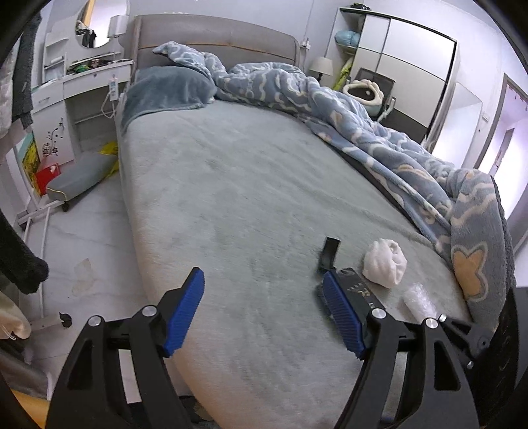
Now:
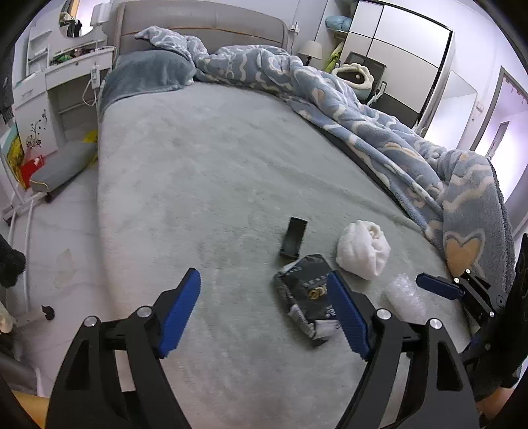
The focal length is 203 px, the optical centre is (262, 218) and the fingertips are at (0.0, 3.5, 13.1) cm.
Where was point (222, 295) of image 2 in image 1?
[275, 303]
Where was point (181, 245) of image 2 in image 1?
[233, 261]
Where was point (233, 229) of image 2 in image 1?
[278, 248]
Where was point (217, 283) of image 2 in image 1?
[269, 294]
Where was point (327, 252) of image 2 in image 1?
[355, 266]
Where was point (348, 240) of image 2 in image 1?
[373, 255]
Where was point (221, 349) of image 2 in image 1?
[277, 348]
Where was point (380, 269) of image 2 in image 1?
[399, 279]
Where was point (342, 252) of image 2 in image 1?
[368, 266]
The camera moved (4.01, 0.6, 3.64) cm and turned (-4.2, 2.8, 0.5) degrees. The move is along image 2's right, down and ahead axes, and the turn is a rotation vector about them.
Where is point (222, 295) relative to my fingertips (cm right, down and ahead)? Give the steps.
In image 1: (275, 303)
Lens distortion: too large to triangulate
Depth by eye ≈ 17.1 cm
Right of the camera ≈ -3.6 cm
Down from the camera ≈ 6.9 cm
From the fingertips = (right, down, depth) − fingertips = (-3.6, 6.9, 17.1) − (0.0, 3.5, 13.1) = (-3.6, 3.4, 4.0) cm
If I closed now, would that point be between the fingertips? no
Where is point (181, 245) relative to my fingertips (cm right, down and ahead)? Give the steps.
In image 1: (233, 261)
Lens distortion: too large to triangulate
Depth by eye ≈ 19.8 cm
Right of the camera ≈ -8.4 cm
Down from the camera ≈ 2.7 cm
From the fingertips = (right, down, depth) − fingertips = (-8.4, 2.7, 19.8) − (0.0, 3.5, 13.1) = (-8.4, -0.8, 6.7) cm
If I closed now, would that point be between the fingertips? no
